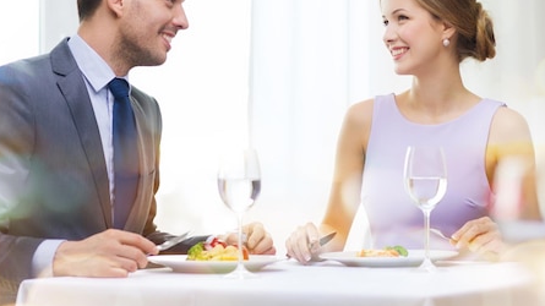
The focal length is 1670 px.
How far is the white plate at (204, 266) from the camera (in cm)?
296.3
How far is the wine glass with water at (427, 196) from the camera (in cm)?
283.3
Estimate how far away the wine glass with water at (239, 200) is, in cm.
285.5
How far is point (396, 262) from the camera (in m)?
3.02
